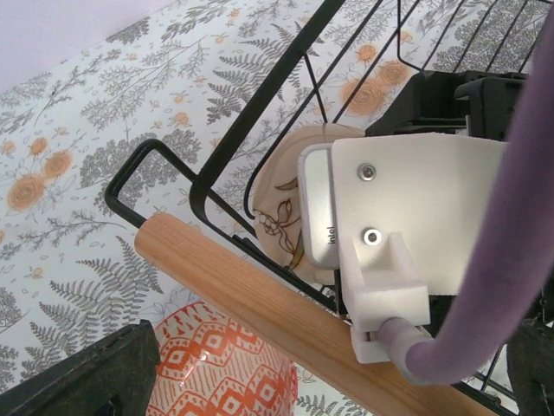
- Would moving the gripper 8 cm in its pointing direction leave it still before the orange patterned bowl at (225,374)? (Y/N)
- Y
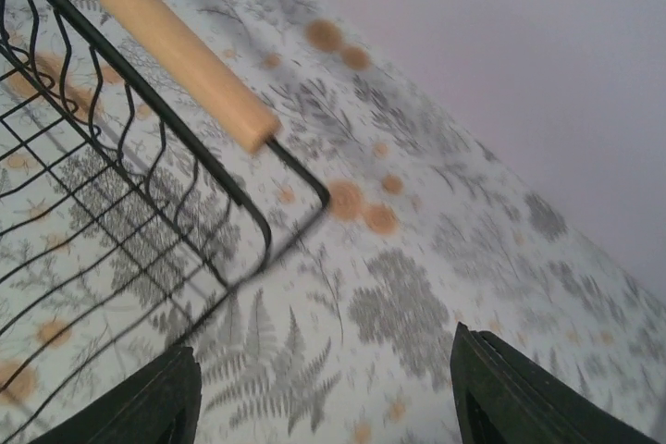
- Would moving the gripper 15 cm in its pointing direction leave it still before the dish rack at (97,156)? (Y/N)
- Y
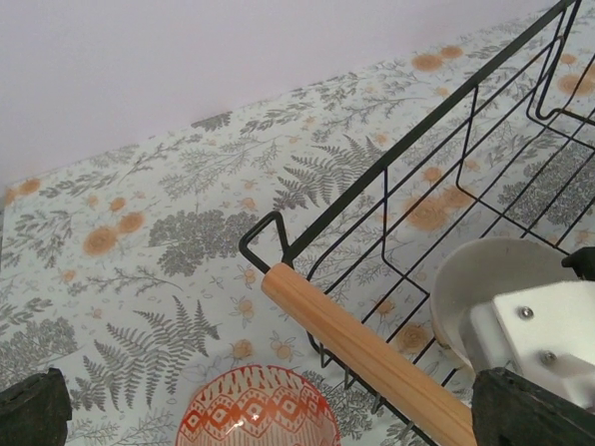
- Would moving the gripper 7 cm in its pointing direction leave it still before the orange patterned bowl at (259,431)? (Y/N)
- Y
